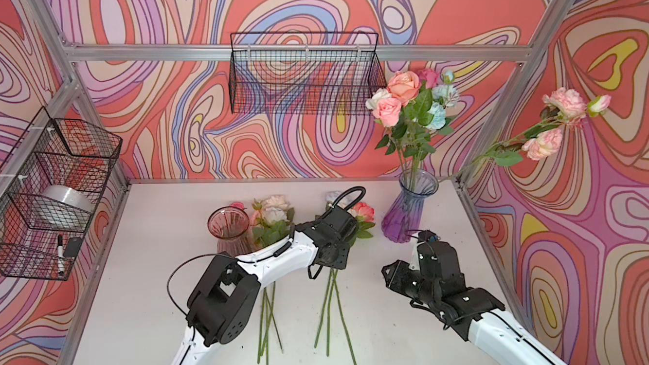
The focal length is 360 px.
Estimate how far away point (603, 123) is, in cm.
73.7
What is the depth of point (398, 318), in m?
0.93
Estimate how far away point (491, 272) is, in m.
1.02
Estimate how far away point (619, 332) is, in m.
0.70
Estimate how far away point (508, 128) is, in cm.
105.9
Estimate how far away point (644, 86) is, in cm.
65.2
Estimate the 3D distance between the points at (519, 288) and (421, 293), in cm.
51.7
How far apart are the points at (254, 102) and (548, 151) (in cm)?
73.5
